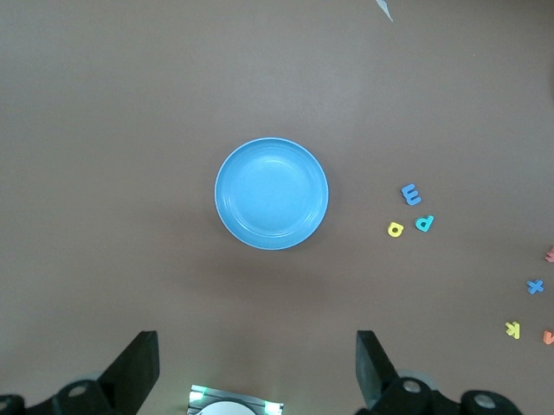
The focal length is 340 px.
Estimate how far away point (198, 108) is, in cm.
58.0
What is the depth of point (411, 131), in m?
0.581
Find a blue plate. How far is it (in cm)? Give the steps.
Location: (272, 189)
Endpoints: (215, 193), (327, 193)
Size in the image = 327 - 215 = 112 px
True size ~ 19.6 cm
Depth = focal length * true size / size in the image = 340 * 19.6 / 112 = 59.5 cm
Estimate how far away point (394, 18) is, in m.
0.546
